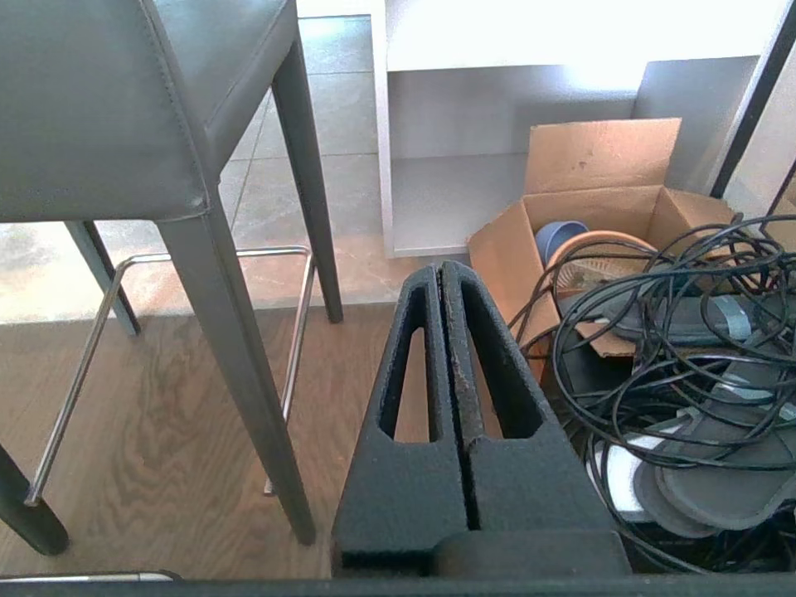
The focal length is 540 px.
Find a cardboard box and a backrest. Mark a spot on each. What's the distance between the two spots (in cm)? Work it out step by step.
Cardboard box: pixel (598, 162), depth ~ 88.6 cm
Backrest: pixel (26, 129), depth ~ 31.8 cm
Gap across the image ~ 56.6 cm
Depth gap = 88.6 - 31.8 = 56.8 cm
Distance = sqrt(gap across the image**2 + depth gap**2) = sqrt(56.6**2 + 56.8**2) = 80.2 cm
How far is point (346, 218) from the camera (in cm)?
129.0
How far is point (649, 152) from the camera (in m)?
0.88
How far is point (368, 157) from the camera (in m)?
1.49
